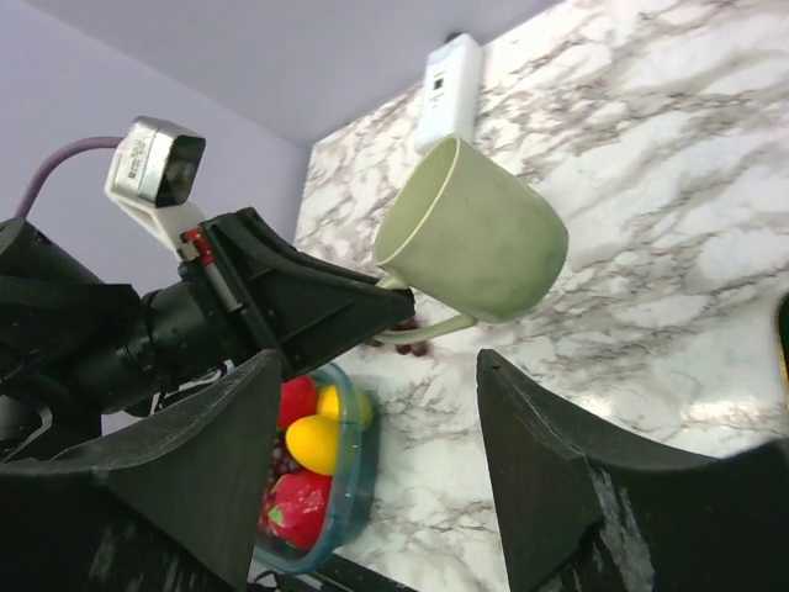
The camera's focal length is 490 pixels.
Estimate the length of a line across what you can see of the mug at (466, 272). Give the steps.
Physical span: about 11.1 cm
Endpoints: (386, 215), (524, 314)
Apparent span = sqrt((524 - 386)^2 + (314 - 215)^2) = 170 px
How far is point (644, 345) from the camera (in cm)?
41.8
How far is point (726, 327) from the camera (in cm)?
37.7
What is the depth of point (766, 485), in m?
0.04
